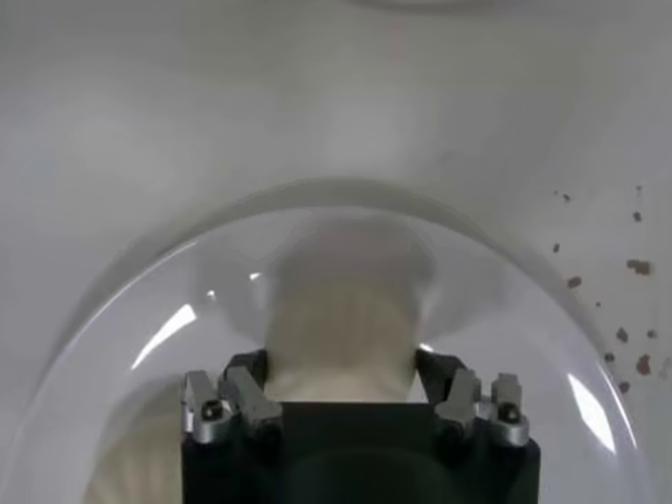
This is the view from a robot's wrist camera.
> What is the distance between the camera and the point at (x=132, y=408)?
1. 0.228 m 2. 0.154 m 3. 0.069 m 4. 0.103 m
1.
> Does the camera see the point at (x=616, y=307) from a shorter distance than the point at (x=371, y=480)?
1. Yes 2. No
2.
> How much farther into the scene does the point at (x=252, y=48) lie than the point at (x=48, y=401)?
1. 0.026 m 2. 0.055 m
2.
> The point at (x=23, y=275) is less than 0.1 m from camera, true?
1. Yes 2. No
2.
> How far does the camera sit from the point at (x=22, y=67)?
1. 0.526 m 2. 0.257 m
2.
